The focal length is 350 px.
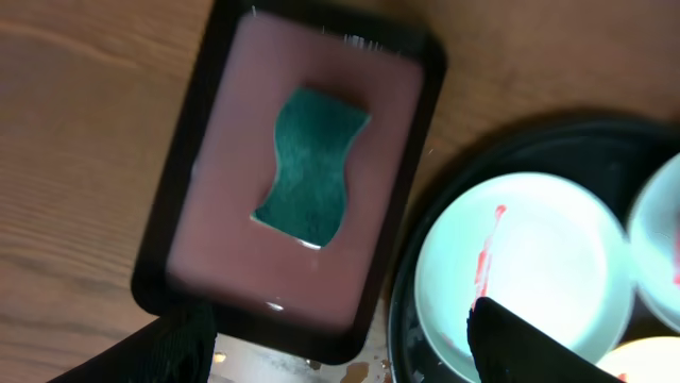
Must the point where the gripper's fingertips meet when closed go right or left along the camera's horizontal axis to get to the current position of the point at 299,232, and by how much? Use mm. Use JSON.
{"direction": "left", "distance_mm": 34}

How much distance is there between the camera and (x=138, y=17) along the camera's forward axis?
300 mm

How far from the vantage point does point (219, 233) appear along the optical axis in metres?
0.299

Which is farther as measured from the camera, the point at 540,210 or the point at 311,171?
the point at 540,210

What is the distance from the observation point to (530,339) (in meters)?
0.070

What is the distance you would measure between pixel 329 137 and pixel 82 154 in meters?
0.220

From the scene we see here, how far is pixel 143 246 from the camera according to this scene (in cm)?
26.4

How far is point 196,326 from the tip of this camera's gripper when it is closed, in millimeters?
37

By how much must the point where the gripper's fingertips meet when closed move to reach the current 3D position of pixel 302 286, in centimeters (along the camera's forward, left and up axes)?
(20.6, 3.5, -4.9)

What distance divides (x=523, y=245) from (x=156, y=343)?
0.307m

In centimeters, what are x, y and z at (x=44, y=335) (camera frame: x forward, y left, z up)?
(29.9, 26.2, -12.5)

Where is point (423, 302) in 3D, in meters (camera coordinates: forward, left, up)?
(0.299, -0.069, -0.095)

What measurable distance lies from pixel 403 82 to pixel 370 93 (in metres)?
0.030

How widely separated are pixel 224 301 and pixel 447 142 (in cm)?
24.1

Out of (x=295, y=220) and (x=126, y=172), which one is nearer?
(x=295, y=220)

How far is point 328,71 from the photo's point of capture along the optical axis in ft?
0.984

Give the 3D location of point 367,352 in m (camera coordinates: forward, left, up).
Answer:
(0.306, -0.021, -0.142)

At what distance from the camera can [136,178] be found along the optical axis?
30.0cm

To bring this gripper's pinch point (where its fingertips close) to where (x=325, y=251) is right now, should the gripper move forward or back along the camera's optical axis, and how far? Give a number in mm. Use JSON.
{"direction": "forward", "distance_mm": 206}

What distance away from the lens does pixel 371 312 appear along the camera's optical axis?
28.1 cm

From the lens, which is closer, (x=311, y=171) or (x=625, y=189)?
(x=311, y=171)

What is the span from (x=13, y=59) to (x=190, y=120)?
177 mm

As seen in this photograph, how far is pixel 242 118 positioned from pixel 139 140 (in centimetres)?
9.3

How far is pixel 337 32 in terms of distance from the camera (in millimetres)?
296

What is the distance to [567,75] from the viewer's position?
30.8cm
